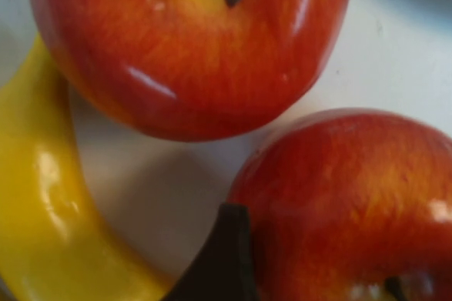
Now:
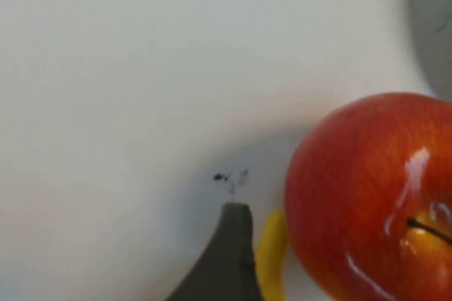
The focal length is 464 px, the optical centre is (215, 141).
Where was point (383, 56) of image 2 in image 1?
out of view
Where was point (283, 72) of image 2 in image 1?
out of view
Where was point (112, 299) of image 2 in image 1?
out of view
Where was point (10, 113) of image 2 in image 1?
out of view
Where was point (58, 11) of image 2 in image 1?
out of view
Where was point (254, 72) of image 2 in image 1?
out of view
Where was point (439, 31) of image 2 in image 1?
out of view
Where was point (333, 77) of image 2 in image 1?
out of view
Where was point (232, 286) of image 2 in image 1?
on the gripper
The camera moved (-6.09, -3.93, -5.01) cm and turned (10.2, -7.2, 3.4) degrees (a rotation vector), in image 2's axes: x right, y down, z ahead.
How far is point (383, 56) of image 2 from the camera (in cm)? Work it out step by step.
Match in image 1: out of view, so can't triangulate
Depth by eye ≈ 21.3 cm
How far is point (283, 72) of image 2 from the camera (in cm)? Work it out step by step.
Match in image 1: out of view, so can't triangulate
Depth by eye ≈ 21.7 cm
